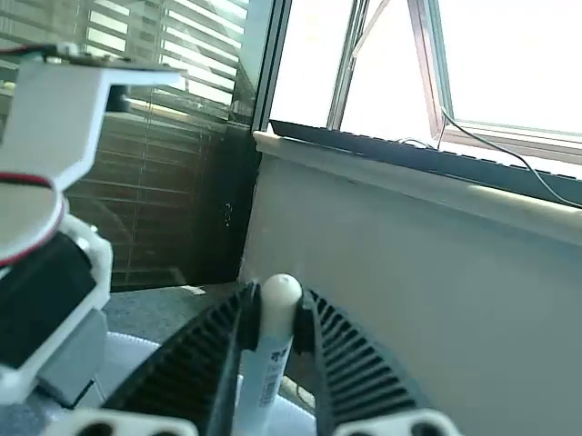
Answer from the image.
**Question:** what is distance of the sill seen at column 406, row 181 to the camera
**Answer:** 455 millimeters.

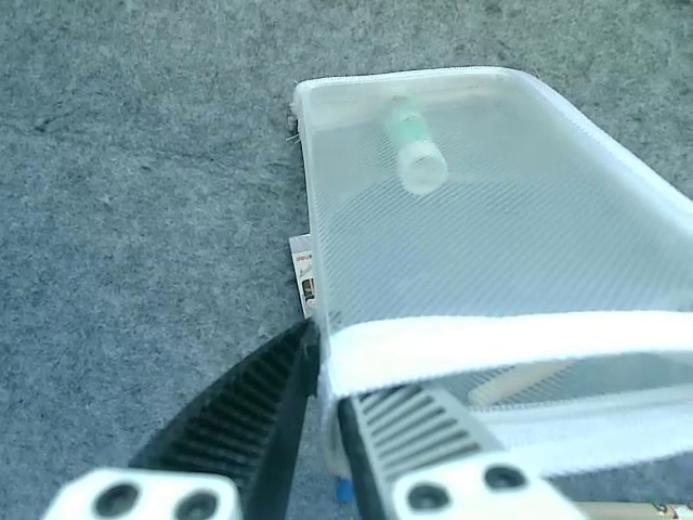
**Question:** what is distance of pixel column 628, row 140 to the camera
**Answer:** 266 millimeters.

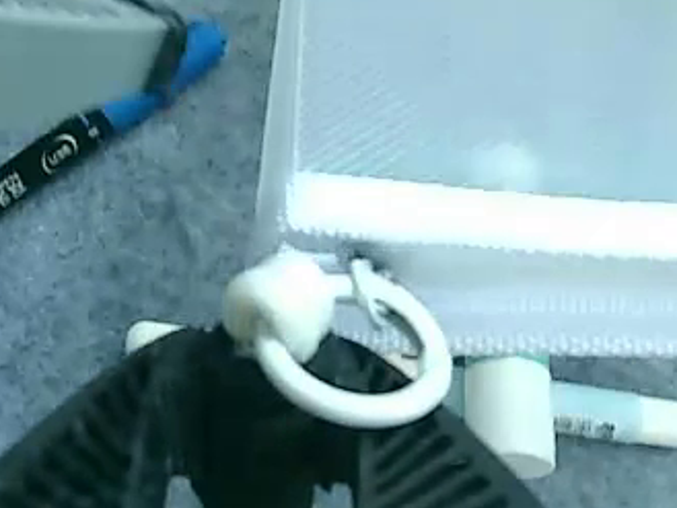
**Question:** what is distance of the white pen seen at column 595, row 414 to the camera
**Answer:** 228 millimeters.

